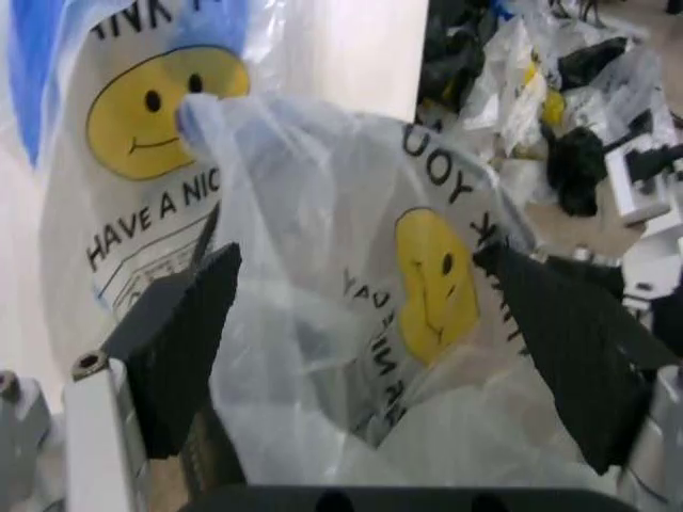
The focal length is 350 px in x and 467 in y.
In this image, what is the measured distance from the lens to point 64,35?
0.594 feet

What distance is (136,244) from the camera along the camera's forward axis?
36.3cm

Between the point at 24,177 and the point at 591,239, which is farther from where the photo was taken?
the point at 591,239

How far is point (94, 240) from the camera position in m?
0.33

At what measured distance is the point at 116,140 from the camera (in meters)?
0.31

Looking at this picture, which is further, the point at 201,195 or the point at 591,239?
the point at 591,239

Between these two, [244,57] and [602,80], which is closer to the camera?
[244,57]

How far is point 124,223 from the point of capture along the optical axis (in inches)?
13.64

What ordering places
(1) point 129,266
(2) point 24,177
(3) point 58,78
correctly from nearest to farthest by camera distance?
(3) point 58,78, (2) point 24,177, (1) point 129,266

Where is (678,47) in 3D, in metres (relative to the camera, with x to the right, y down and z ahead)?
(1.260, -0.585, 1.270)

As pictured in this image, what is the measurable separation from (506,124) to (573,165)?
17.4 centimetres

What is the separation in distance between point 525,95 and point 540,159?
14.1 cm

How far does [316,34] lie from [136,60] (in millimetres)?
249

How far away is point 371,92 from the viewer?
60.9cm

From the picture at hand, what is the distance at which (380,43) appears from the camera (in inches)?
22.56

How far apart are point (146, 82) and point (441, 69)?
65.7cm

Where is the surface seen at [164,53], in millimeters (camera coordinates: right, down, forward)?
(-150, -133, 297)

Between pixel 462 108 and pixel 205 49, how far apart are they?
65.3 centimetres

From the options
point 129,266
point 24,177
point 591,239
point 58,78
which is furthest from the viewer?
point 591,239

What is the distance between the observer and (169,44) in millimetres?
296

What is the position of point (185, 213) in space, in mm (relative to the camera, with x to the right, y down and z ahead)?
(-170, -37, 383)

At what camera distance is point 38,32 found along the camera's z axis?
0.19 m

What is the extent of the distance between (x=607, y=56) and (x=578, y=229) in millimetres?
411
